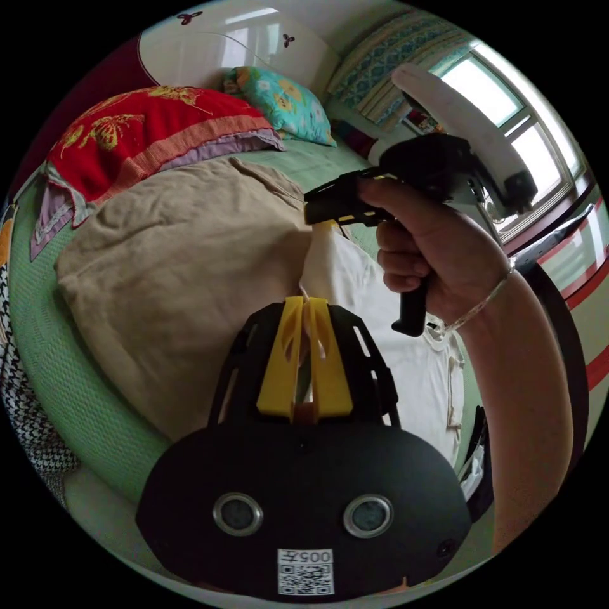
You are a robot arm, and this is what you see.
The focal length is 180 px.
Query: The surface at (203, 321): less than 0.068 meters from camera? Yes or no?
Result: No
Query: Is the surface at (198, 383) nearer the camera than the surface at (283, 196), or is it the reverse?
Result: The surface at (198, 383)
Query: Depth-wise, the surface at (311, 172) or the surface at (419, 354): which comes first?
Result: The surface at (419, 354)
Query: How far away from the viewer does the surface at (251, 239) sit?
Result: 0.207 meters
Query: From the camera, how far is the surface at (158, 278)?
Result: 0.137 meters
Query: Could you tell me how far apart the surface at (203, 321) and the surface at (419, 354) really are?
Result: 0.432 meters
